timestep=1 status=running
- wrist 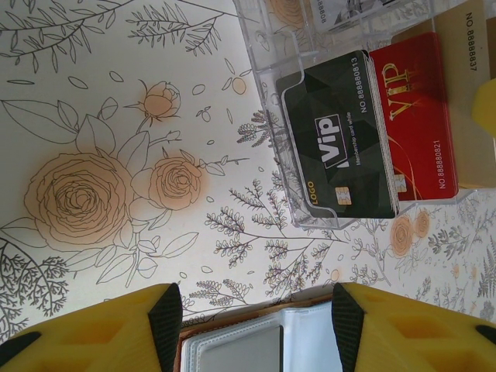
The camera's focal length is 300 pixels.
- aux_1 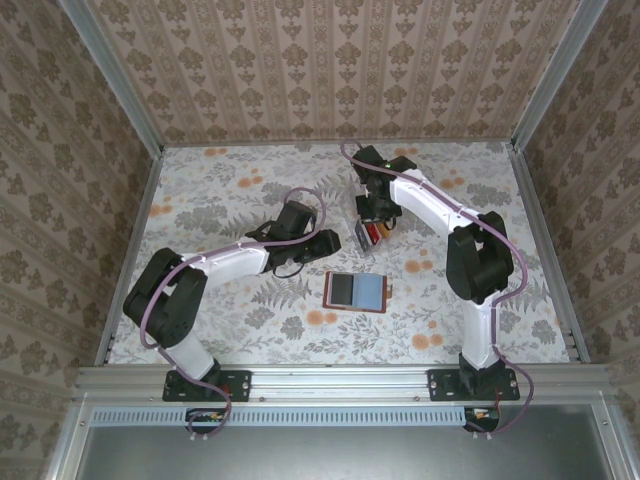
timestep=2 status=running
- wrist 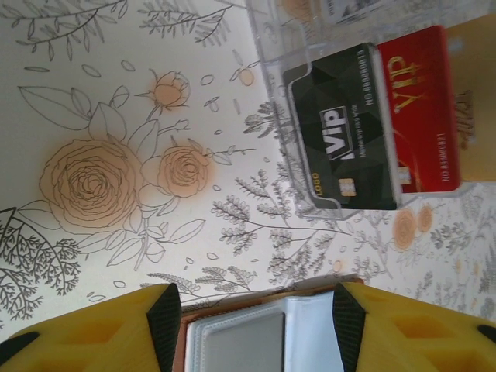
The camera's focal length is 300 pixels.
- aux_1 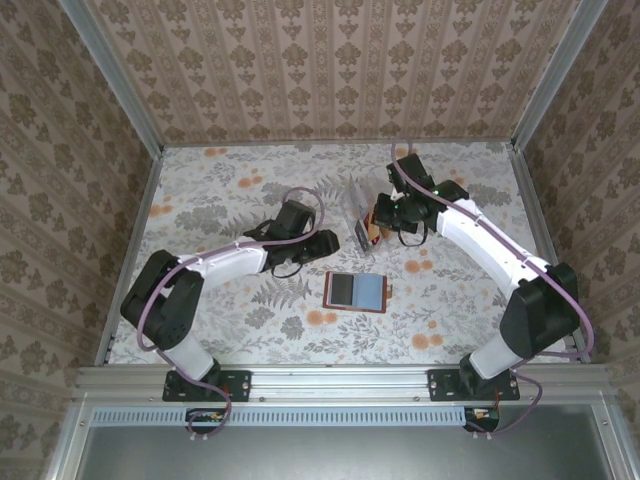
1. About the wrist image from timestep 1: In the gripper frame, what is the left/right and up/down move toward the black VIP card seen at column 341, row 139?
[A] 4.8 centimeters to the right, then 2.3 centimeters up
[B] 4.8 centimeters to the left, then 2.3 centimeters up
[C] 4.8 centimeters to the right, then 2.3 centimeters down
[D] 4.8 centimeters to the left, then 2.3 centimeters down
[A]
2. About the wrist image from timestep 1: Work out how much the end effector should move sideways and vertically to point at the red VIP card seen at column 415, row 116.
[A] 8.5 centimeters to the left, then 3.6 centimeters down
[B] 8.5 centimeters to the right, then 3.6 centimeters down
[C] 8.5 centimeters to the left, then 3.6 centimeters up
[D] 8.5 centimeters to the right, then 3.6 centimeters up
[D]
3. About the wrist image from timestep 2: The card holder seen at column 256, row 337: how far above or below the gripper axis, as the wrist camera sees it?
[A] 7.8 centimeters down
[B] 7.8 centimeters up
[A]
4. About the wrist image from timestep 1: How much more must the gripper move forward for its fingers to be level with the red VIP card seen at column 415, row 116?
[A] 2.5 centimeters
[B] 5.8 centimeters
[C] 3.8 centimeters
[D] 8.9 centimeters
[D]
